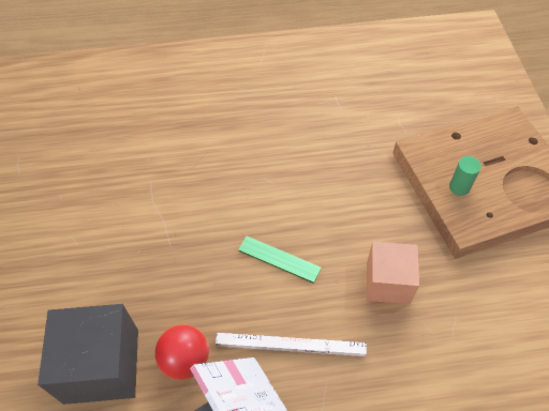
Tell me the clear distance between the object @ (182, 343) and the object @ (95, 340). 2 cm.
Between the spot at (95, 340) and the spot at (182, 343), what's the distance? 6 cm.
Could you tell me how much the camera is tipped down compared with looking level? 57 deg.
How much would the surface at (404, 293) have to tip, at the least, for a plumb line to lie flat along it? 0 deg.
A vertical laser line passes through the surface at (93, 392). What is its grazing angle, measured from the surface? 0 deg.
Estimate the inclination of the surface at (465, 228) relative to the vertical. 90 deg.
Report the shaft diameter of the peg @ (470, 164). 2 cm.
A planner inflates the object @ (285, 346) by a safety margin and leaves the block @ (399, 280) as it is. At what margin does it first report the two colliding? 4 cm.
